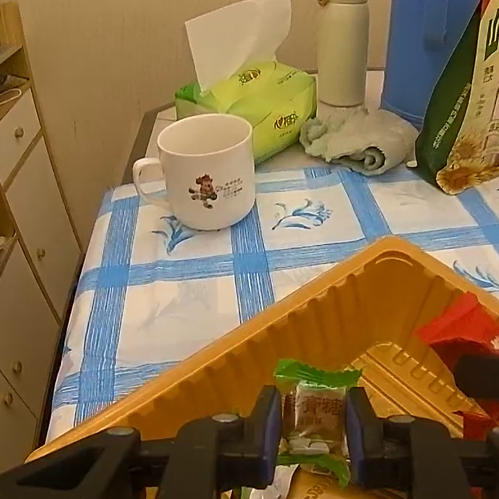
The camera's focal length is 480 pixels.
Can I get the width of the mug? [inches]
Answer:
4.2 inches
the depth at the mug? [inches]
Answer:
15.4 inches
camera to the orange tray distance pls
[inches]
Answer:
12.3 inches
